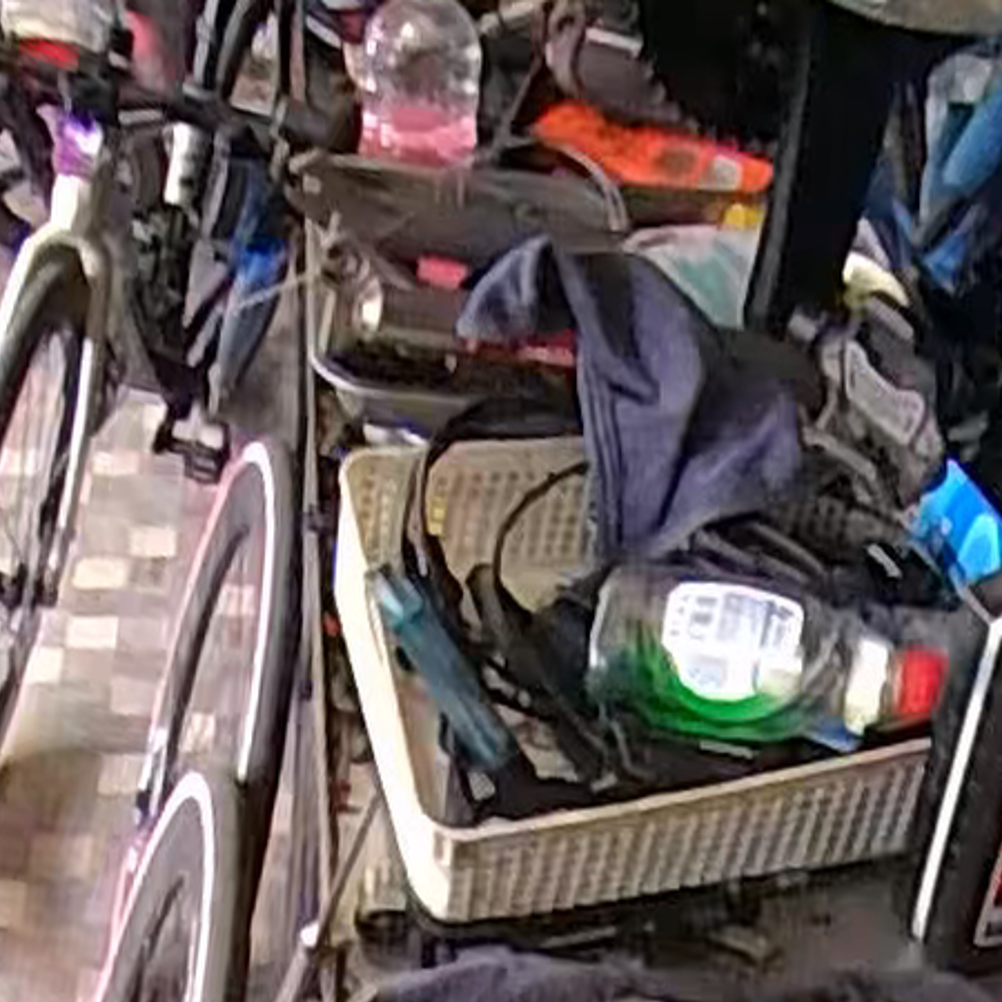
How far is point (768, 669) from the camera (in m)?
0.757
